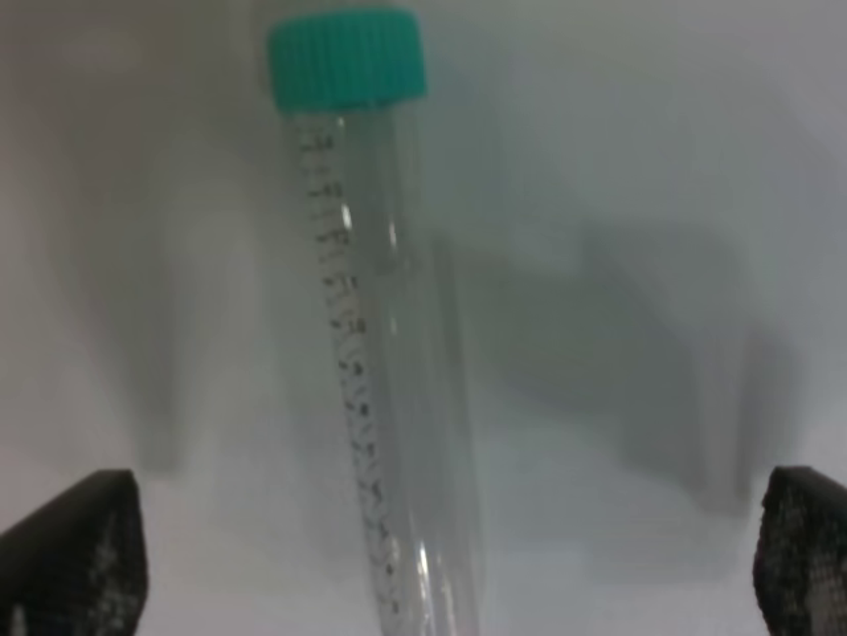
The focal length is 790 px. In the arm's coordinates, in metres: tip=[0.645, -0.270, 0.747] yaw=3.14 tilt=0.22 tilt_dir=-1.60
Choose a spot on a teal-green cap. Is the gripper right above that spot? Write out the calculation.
Teal-green cap: pixel (347, 60)
Spot straight below the gripper: (446, 479)
Offset right in the picture ≈ -0.015 m
Offset up in the picture ≈ 0.069 m
Picture right, in the arm's axes = (cos(yaw), sin(yaw)) = (cos(3.14), sin(3.14)) = (-1.000, 0.002)
Picture up, in the arm's axes = (-sin(yaw), cos(yaw)) = (-0.002, -1.000)
Move = offset right · picture right + offset up · picture up = -0.015 · (-1.000, 0.002) + 0.069 · (-0.002, -1.000) = (0.015, -0.069) m
Goal = tip + move = (0.645, -0.270) + (0.015, -0.069) = (0.660, -0.339) m
Distance to move = √(0.015² + (-0.069)²) = 0.071 m
Lined up (within 0.02 m)? 0.071 ≥ 0.02, so no
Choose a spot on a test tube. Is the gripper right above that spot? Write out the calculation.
Test tube: pixel (377, 333)
Spot straight below the gripper: (446, 479)
Offset right in the picture ≈ -0.012 m
Offset up in the picture ≈ 0.026 m
Picture right, in the arm's axes = (cos(yaw), sin(yaw)) = (cos(3.14), sin(3.14)) = (-1.000, 0.002)
Picture up, in the arm's axes = (-sin(yaw), cos(yaw)) = (-0.002, -1.000)
Move = offset right · picture right + offset up · picture up = -0.012 · (-1.000, 0.002) + 0.026 · (-0.002, -1.000) = (0.012, -0.026) m
Goal = tip + move = (0.645, -0.270) + (0.012, -0.026) = (0.657, -0.296) m
Distance to move = √(0.012² + (-0.026)²) = 0.029 m
Lined up (within 0.02 m)? 0.029 ≥ 0.02, so no
